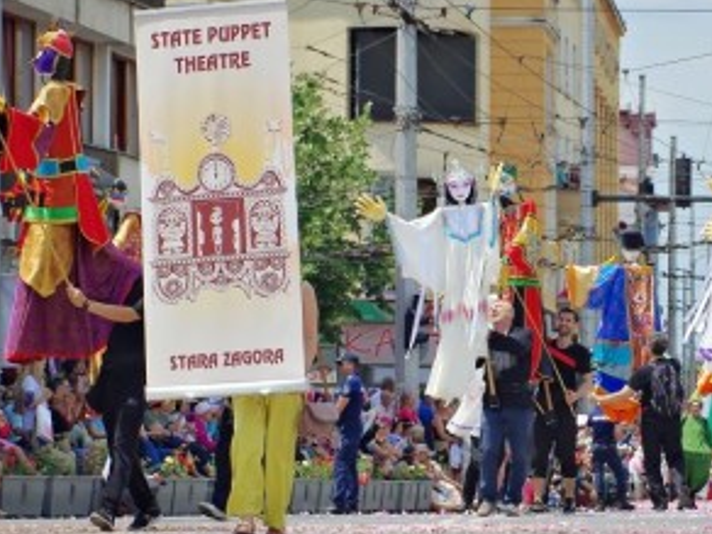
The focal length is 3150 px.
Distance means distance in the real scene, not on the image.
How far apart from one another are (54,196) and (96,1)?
30.5 meters

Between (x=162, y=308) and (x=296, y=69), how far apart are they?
2214 inches

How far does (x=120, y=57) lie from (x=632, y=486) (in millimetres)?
11730

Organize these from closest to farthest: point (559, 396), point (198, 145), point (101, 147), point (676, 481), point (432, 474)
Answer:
point (198, 145) < point (559, 396) < point (676, 481) < point (432, 474) < point (101, 147)

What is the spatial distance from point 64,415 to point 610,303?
9.43 metres

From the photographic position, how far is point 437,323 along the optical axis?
32645 millimetres

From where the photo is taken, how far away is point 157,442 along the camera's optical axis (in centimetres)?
3580

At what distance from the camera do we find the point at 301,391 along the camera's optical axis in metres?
18.7

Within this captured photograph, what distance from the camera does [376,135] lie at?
7590 cm

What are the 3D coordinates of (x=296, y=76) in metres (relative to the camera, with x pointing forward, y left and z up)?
(71.27, 1.35, 4.30)

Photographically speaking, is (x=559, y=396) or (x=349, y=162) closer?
(x=559, y=396)

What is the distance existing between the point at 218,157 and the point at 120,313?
4.41 ft

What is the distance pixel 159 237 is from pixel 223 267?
1.45 feet

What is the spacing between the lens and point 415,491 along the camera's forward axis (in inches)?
1608

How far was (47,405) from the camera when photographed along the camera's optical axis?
108ft

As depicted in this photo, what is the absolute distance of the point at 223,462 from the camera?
26.2 m

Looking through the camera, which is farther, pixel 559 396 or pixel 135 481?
pixel 559 396

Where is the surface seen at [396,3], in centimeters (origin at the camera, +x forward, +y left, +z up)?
(4638, -59, 388)

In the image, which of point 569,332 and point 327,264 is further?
point 327,264

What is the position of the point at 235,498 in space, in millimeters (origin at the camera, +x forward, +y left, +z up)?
(18515, 708, -1360)

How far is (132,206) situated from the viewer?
51670mm

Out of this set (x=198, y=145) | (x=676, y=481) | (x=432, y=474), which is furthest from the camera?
(x=432, y=474)

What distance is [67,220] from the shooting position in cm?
2190
